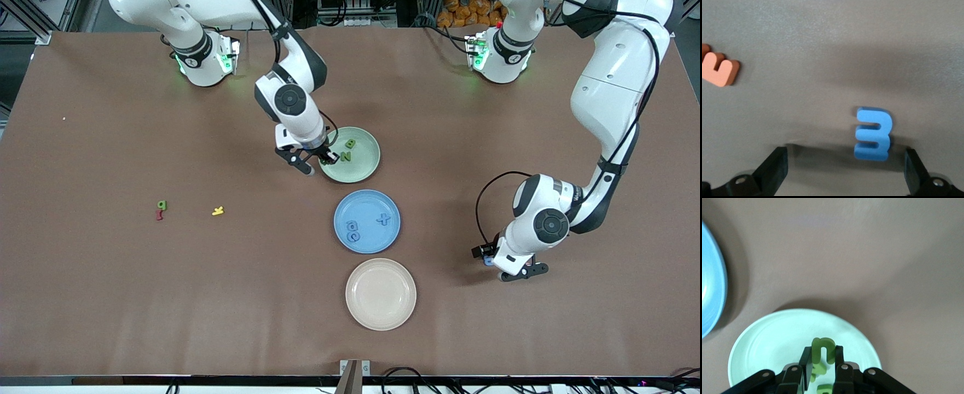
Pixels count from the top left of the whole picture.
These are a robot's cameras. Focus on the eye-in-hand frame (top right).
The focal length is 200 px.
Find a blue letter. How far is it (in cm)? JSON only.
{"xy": [872, 133], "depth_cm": 13.7}
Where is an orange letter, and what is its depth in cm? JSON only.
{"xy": [716, 65], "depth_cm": 13.3}
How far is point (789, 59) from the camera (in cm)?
13.6
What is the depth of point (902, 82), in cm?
13.6
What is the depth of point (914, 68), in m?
0.134
